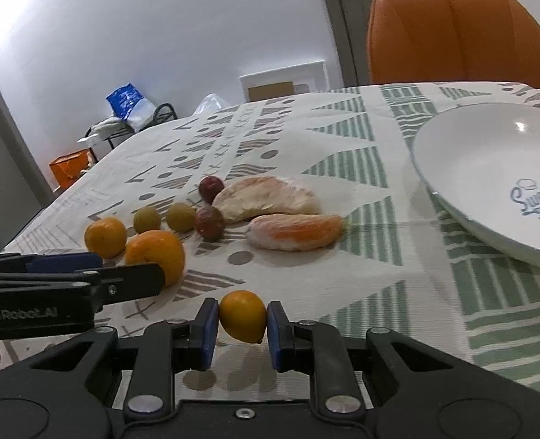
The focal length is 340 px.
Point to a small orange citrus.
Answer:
[243, 317]

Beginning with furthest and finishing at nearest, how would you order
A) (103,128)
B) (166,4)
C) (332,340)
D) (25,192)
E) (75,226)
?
(25,192), (103,128), (166,4), (75,226), (332,340)

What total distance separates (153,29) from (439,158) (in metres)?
1.877

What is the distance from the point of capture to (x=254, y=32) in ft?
5.008

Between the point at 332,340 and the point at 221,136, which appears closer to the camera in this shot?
the point at 332,340

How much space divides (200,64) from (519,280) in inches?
72.91

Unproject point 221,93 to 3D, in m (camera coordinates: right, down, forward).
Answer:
(-0.258, -0.702, 1.775)

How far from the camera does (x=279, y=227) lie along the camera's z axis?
0.744 feet

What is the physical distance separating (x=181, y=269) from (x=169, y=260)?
0.014 meters

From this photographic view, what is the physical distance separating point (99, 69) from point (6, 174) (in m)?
1.212

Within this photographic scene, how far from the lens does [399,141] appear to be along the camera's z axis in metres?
0.323

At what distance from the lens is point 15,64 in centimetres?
187.4

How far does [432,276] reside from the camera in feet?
0.613

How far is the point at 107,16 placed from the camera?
157.8 cm

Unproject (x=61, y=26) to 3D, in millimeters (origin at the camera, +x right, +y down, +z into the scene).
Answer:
(-1351, -1306, 1650)

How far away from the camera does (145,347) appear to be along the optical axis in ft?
0.249

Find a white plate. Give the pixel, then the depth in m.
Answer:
(506, 181), 0.216 m

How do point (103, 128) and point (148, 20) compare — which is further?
point (103, 128)

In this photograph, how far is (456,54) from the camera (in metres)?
0.597
